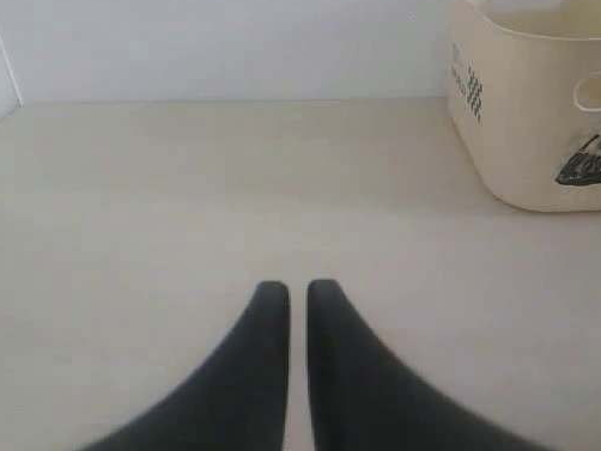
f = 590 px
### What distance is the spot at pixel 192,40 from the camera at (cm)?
63.5

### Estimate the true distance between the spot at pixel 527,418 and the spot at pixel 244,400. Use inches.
10.9

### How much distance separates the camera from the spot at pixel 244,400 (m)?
0.073

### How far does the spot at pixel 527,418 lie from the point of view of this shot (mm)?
310

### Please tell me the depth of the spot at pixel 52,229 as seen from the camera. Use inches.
18.8

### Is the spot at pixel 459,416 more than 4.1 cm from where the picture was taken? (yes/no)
yes

